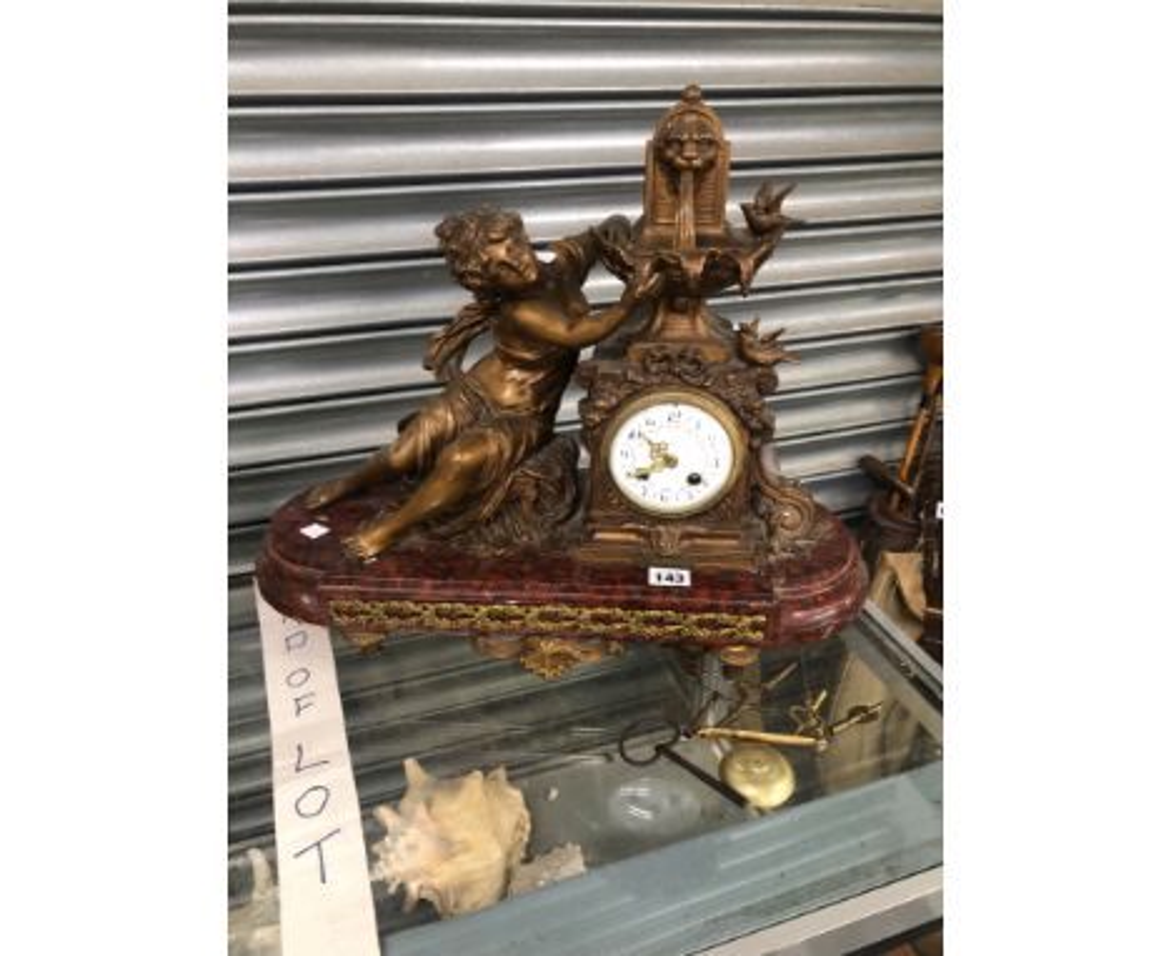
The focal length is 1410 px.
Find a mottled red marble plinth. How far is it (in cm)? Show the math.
Location: (546, 591)
Opposite edges: (256, 571), (856, 606)
Size in pixels = √((856 − 256)² + (606 − 571)²) = 601 px
Physical size ≈ 44.4 cm
Depth = focal length × physical size ÷ size in pixels = 1410 × 44.4 ÷ 601 = 104.2 cm
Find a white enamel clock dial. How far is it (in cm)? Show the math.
Location: (671, 456)
Opposite edges: (609, 449), (736, 464)
Size in pixels = √((736 − 609)² + (464 − 449)²) = 128 px
Physical size ≈ 9.3 cm
Depth = focal length × physical size ÷ size in pixels = 1410 × 9.3 ÷ 128 = 102.4 cm
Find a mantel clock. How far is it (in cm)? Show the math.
Location: (639, 434)
Opposite edges: (364, 649), (789, 223)
Size in pixels = √((789 − 364)² + (649 − 223)²) = 602 px
Physical size ≈ 44.4 cm
Depth = focal length × physical size ÷ size in pixels = 1410 × 44.4 ÷ 602 = 104.0 cm
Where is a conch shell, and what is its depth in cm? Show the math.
Location: (454, 839)
Opposite edges: (376, 877), (524, 802)
Size in pixels = √((524 − 376)² + (877 − 802)²) = 166 px
Physical size ≈ 11.7 cm
Depth = focal length × physical size ÷ size in pixels = 1410 × 11.7 ÷ 166 = 99.4 cm
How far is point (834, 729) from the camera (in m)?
1.105
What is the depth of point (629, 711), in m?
1.112
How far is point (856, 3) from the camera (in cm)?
124.1
